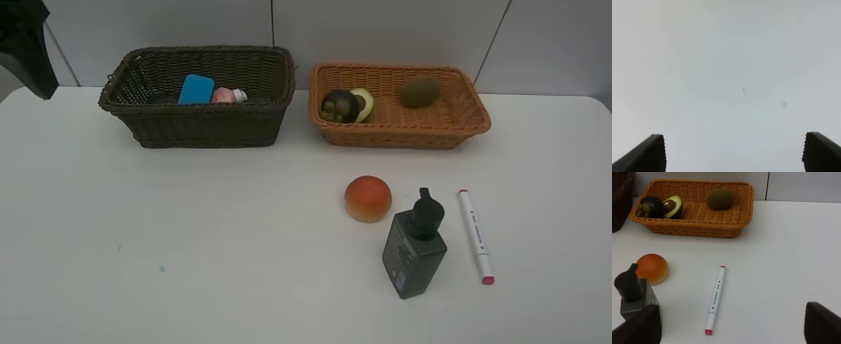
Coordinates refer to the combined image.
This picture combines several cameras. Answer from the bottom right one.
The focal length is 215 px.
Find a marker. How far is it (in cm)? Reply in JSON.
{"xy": [715, 297], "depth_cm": 42.6}
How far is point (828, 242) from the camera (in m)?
0.537
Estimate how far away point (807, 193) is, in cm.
63.7
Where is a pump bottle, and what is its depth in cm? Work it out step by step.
Position in the image: (633, 292)
Endpoints: (620, 304), (652, 289)
Size in pixels = sqrt((652 - 620)^2 + (304 - 289)^2) = 35 px
Physical size: about 5.4 cm
Distance from the camera = focal length * physical size / size in pixels = 215 * 5.4 / 35 = 33.2 cm
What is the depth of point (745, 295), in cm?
44.2
